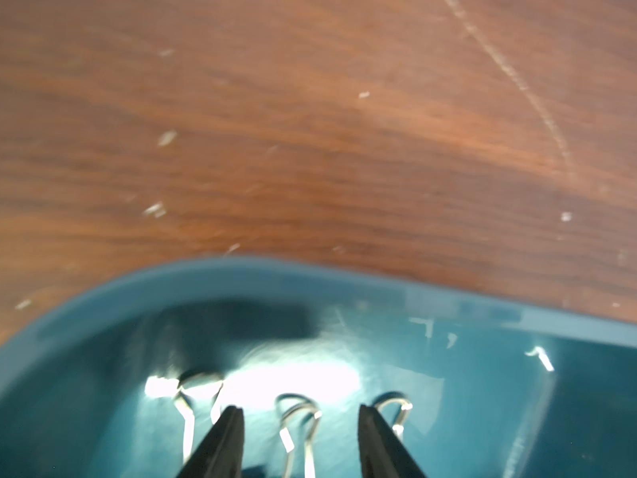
So how far is the point at (26, 256) from the point at (89, 142)?
A) 4.1 cm B) 2.1 cm C) 8.3 cm
Answer: A
What's the straight distance from the point at (321, 121) over to the point at (537, 365)?
A) 31.1 cm B) 17.1 cm
Answer: B
What's the depth to the point at (450, 354)?
A) 13.9 cm B) 6.8 cm
Answer: A
Estimate how far the point at (276, 325) lies from the point at (464, 72) in the physical scene.
A) 58.2 cm B) 27.3 cm C) 12.8 cm
Answer: C
For this image, determine the depth of the point at (276, 325).
A) 5.3 cm B) 10.9 cm
Answer: B
Need the farther of the point at (26, 256) and the point at (537, 365) from the camera.
A) the point at (26, 256) B) the point at (537, 365)
Answer: B
State how much farther from the camera the point at (464, 72) is than the point at (89, 142).
A) 4.0 cm B) 6.5 cm C) 2.5 cm
Answer: A
what depth is the point at (321, 121) at
A) 10.7 cm B) 2.9 cm C) 5.5 cm D) 20.5 cm
Answer: A
